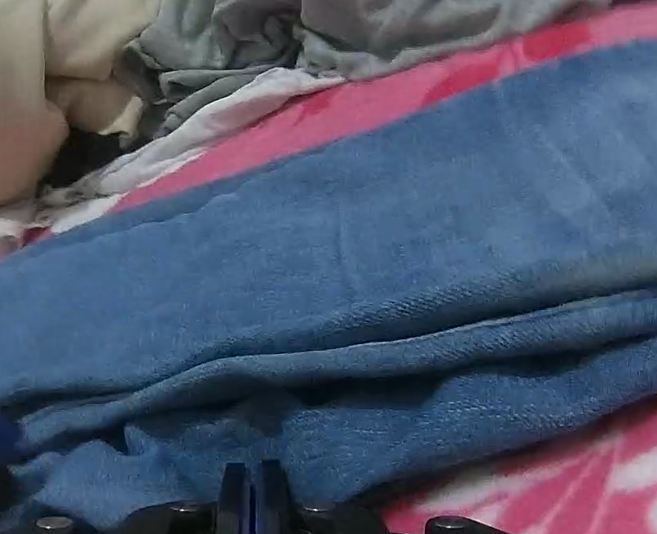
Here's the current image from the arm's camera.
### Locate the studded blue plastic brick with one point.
I can't tell, because I don't see any studded blue plastic brick.

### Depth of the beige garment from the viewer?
The beige garment sits about 42.3 cm away.

